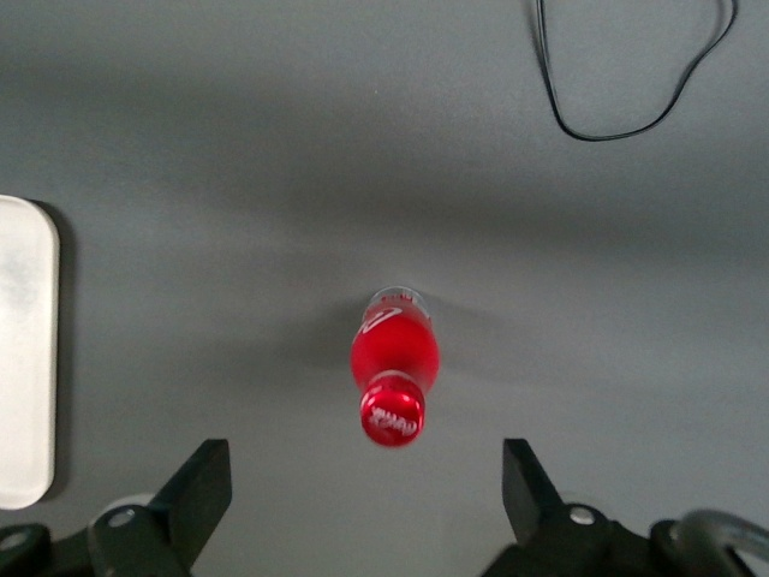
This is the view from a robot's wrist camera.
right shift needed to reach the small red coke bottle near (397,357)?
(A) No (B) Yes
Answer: (B) Yes
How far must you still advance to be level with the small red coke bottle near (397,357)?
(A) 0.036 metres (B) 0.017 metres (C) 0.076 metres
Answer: (C) 0.076 metres
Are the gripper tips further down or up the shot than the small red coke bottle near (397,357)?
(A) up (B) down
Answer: (B) down
